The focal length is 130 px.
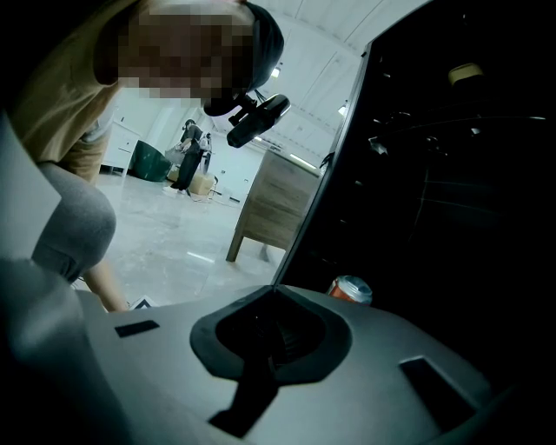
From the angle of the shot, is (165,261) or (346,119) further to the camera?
(165,261)

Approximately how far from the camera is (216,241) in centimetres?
116.2

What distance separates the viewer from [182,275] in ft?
1.835

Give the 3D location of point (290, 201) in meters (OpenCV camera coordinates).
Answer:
(0.099, -0.130, 0.885)

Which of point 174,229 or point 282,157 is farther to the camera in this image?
point 174,229

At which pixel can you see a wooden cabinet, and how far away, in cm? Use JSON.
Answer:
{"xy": [273, 209], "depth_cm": 86.9}

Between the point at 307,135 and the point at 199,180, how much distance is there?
11.661ft

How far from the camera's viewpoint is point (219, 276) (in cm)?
69.6

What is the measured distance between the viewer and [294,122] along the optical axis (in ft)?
9.846

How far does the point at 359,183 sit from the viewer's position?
19.0cm

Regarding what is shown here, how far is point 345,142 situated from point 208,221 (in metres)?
1.802

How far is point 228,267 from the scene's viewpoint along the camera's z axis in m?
0.839

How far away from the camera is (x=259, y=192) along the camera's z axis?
2.721ft

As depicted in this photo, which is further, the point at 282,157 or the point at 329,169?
the point at 282,157

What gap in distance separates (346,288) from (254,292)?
114 millimetres

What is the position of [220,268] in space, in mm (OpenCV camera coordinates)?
(-360, 315, 774)

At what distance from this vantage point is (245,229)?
33.66 inches

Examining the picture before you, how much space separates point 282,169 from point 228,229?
3.710 ft
